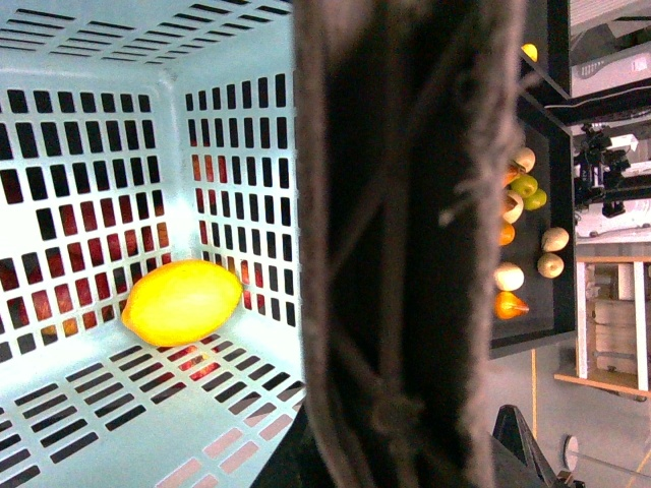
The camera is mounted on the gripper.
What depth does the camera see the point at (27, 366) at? Somewhere near 0.273 m.
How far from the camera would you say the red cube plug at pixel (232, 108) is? This photo doesn't show any red cube plug.
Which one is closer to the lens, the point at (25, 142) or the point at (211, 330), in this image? the point at (25, 142)
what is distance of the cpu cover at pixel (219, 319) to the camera I don't see any cpu cover in this image.
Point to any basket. (235, 60)
